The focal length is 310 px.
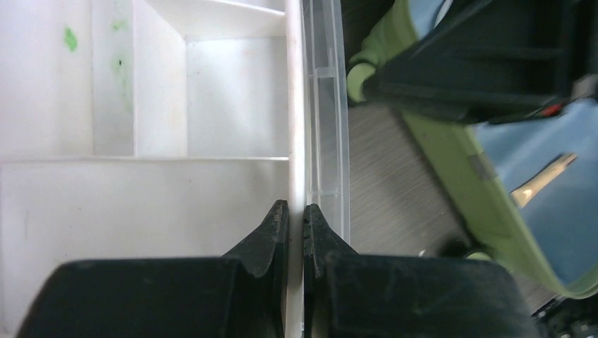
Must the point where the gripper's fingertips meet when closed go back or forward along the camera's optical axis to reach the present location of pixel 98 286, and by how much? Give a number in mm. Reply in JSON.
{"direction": "back", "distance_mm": 118}

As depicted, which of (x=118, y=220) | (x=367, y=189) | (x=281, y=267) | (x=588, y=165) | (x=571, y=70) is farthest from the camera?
(x=588, y=165)

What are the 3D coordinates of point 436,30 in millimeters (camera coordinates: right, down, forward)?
(68, -70, 150)

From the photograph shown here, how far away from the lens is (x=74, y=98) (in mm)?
204

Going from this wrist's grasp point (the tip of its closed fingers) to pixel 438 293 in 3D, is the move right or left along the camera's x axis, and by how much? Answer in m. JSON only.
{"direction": "right", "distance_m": 0.017}

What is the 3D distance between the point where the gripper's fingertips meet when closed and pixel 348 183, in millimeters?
224

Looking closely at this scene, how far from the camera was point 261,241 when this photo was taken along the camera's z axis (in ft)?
0.301

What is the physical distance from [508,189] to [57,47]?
55.8cm

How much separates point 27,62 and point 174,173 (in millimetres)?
117

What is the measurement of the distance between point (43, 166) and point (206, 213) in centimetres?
10.5

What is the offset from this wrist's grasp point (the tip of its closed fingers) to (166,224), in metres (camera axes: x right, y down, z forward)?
(-0.077, 0.014, 0.032)

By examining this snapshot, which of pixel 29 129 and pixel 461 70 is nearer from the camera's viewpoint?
pixel 461 70

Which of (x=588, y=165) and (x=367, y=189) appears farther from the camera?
(x=588, y=165)

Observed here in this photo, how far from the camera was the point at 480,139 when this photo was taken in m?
0.452

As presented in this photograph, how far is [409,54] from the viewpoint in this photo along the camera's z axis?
0.150m

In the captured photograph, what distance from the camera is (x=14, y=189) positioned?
0.603 feet

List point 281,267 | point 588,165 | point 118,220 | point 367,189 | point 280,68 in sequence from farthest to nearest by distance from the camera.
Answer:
point 588,165, point 367,189, point 280,68, point 118,220, point 281,267

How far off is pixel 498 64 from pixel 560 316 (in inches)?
21.48

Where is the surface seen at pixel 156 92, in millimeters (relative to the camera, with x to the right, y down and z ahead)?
(-96, -53, 204)

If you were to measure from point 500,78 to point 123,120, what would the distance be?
21.7 centimetres

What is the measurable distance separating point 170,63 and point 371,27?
0.304 meters

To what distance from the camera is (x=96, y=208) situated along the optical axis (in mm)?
184

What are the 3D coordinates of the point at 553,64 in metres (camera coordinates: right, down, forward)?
(0.118, -0.050, 0.140)

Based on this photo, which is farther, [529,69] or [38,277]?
[38,277]

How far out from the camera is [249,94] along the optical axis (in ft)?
0.721

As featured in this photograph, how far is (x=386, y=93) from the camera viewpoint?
154 mm

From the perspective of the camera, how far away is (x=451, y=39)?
149 mm
